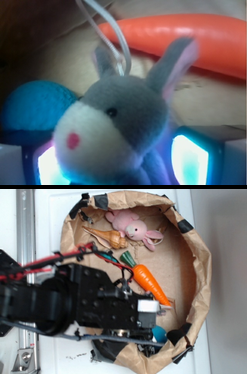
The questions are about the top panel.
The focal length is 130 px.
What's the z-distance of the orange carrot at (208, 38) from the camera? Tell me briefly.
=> Approximately 5.6 cm.
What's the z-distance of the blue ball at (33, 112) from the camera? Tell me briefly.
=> Approximately 6.2 cm.
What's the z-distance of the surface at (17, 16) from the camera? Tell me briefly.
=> Approximately 6.8 cm.
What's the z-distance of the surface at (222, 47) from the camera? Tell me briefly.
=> Approximately 5.5 cm.
